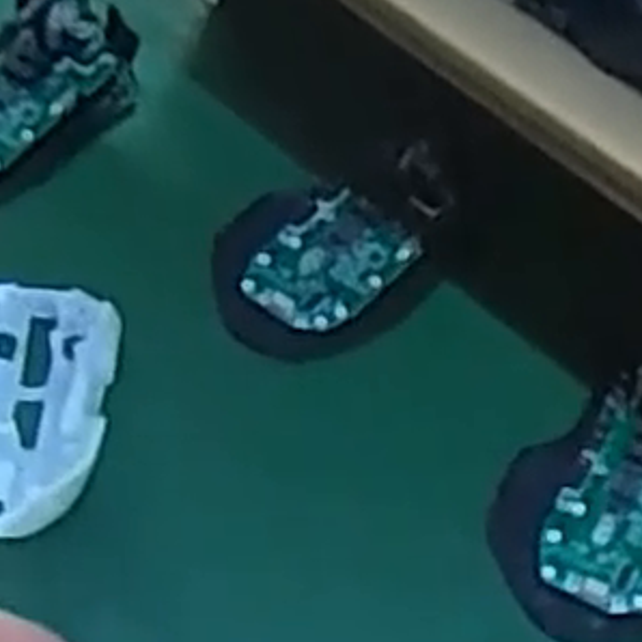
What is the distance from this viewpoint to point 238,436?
550mm

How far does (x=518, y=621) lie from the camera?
0.508 m

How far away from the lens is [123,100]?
644 mm

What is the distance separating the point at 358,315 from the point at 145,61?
6.31 inches

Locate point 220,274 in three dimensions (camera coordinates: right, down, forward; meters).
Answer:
(-0.036, -0.017, 0.588)

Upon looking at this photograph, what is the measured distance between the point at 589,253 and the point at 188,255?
226mm

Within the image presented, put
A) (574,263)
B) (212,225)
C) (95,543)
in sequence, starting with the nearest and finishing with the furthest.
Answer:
(95,543), (212,225), (574,263)

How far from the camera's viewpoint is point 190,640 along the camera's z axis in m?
0.507

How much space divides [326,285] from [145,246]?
6.9 centimetres

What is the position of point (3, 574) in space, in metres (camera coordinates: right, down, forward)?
(-0.097, 0.077, 0.504)

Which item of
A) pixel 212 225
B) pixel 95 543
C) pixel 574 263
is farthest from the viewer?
pixel 574 263

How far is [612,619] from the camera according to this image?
507mm

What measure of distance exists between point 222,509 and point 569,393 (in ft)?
0.421

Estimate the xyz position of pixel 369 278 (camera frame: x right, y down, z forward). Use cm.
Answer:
(1.8, -1.6, 58.5)

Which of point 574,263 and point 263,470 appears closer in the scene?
point 263,470

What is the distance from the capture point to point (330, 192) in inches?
23.89

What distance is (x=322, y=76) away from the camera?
2.390 ft

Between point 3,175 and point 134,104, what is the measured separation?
0.063 meters

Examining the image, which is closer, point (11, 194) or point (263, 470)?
point (263, 470)

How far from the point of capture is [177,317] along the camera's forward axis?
576mm

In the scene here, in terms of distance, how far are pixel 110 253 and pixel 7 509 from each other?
0.131 metres

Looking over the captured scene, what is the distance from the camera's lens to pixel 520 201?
2.373ft

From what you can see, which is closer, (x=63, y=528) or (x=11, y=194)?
(x=63, y=528)
